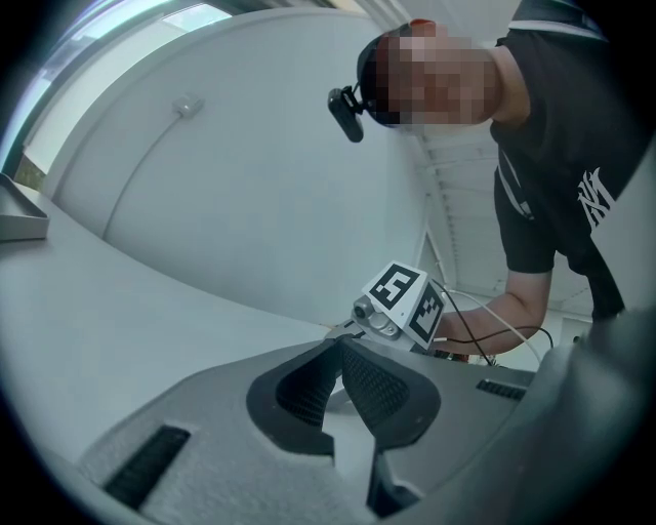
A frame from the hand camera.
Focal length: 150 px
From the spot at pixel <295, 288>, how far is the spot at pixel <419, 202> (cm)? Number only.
180.5
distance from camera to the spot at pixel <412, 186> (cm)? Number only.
145.9
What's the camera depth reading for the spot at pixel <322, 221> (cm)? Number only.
78.0
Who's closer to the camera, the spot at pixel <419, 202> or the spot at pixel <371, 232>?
spot at pixel <371, 232>
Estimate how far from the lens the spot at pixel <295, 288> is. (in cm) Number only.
73.6
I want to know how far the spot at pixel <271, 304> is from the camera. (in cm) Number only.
66.0
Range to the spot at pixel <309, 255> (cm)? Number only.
76.0
